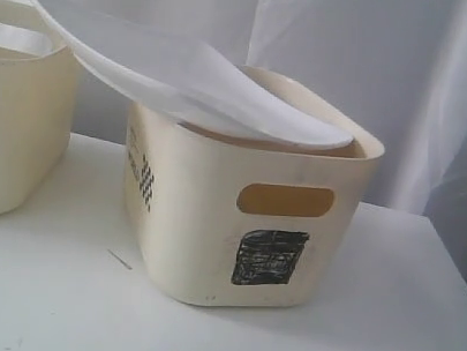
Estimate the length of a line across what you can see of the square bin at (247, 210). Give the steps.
Physical span ≈ 20.5 cm
Edge pixels: (128, 136), (339, 242)
Apparent span = √((339 − 128)² + (242 − 136)²) = 236 px
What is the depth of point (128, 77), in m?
0.343
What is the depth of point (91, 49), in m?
0.364
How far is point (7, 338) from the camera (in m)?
0.382
